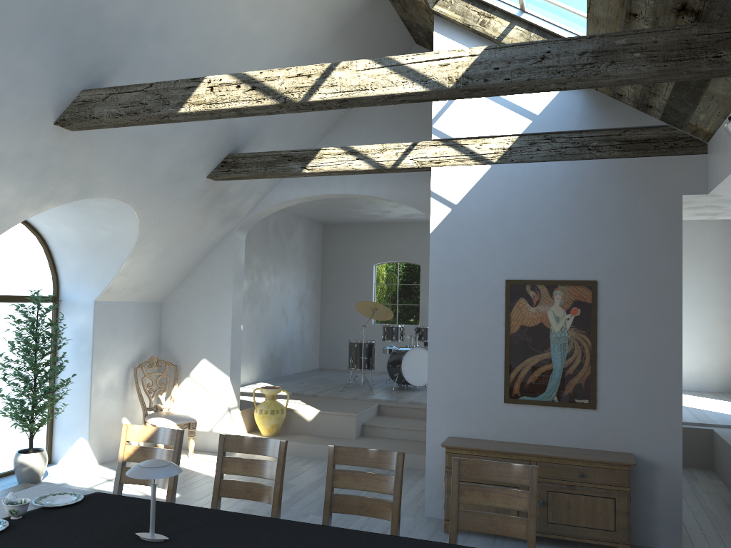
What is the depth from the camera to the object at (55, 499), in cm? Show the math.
Edges: (33, 502), (83, 497)
Real size parallel to the image plane ≈ 27.5 cm
Apparent size = sqrt((83 - 33)^2 + (502 - 497)^2) = 50 px
Focal length ≈ 630 px
Depth = focal length * real size / apparent size = 630 * 27.5 / 50 = 346.5 cm
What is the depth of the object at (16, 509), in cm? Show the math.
Edges: (2, 502), (30, 502)
Real size parallel to the image plane ≈ 14.2 cm
Apparent size = 30 - 2 = 28 px
Depth = focal length * real size / apparent size = 630 * 14.2 / 28 = 319.5 cm
